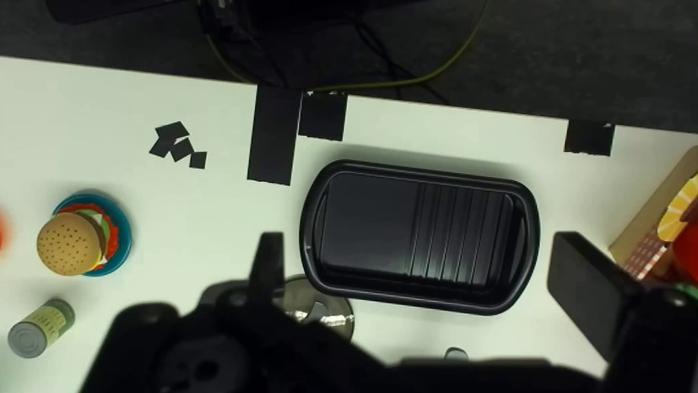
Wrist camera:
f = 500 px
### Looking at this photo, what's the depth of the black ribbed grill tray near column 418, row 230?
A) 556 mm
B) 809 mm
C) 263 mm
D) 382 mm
A)

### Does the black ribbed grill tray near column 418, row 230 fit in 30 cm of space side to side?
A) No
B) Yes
B)

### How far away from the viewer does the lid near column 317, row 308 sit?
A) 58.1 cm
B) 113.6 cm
A)

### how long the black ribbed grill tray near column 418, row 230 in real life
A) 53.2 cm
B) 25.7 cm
B)

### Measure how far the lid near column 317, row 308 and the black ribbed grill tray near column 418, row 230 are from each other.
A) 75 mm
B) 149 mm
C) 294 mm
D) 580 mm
B)

